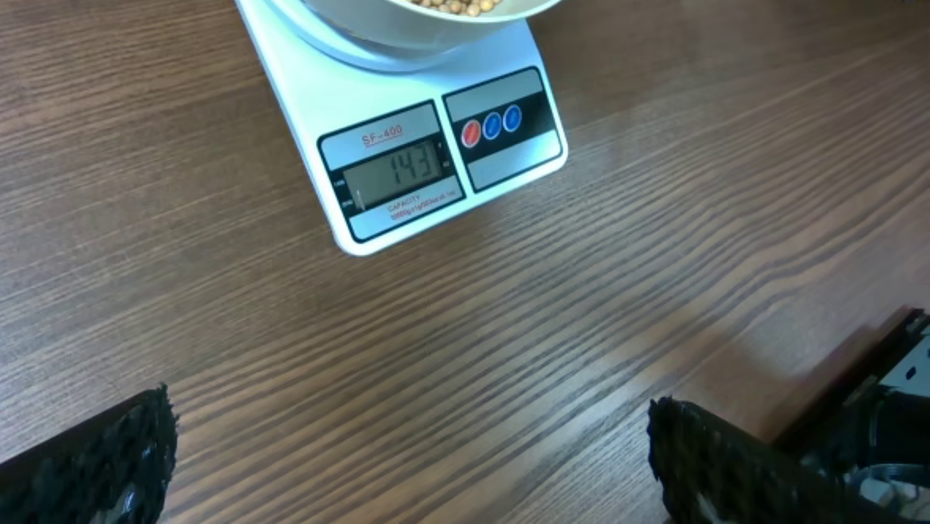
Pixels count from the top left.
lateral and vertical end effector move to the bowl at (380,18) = 2 cm left, 6 cm up.
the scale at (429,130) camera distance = 27 cm.
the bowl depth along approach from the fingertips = 14 cm.
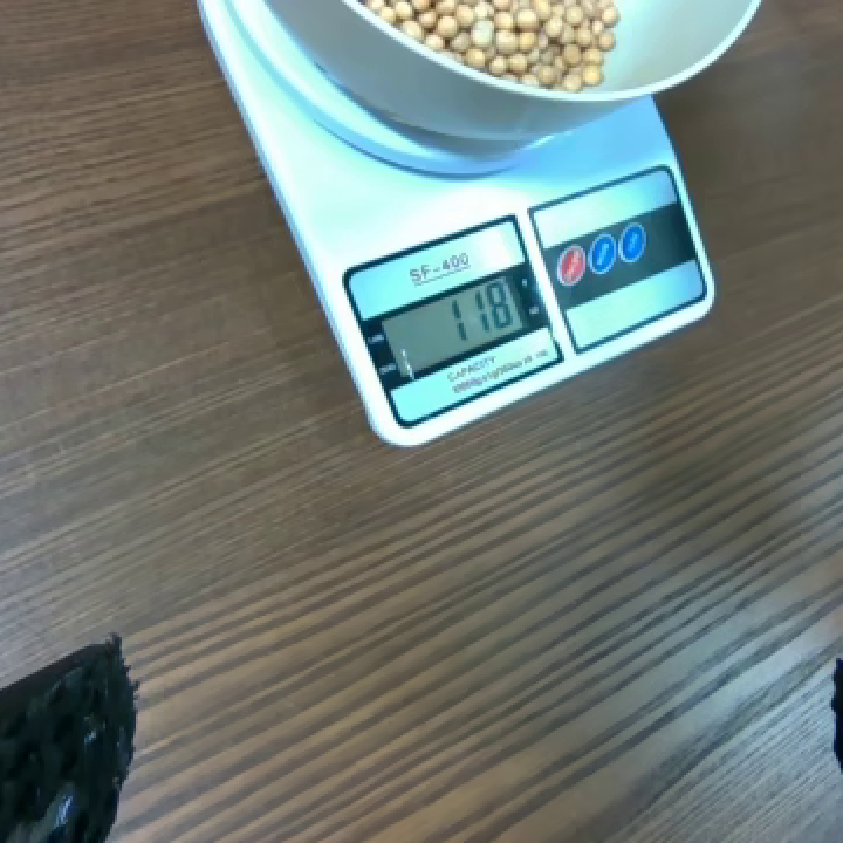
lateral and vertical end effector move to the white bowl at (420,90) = 2 cm left, 6 cm up.
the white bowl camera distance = 19 cm.
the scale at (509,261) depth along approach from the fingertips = 20 cm.
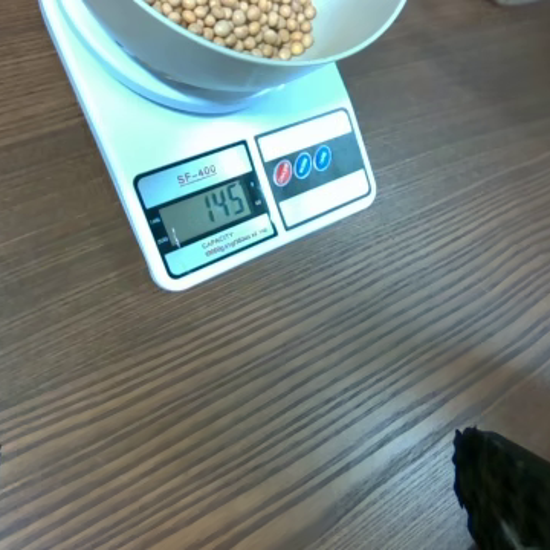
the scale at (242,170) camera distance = 27 cm.
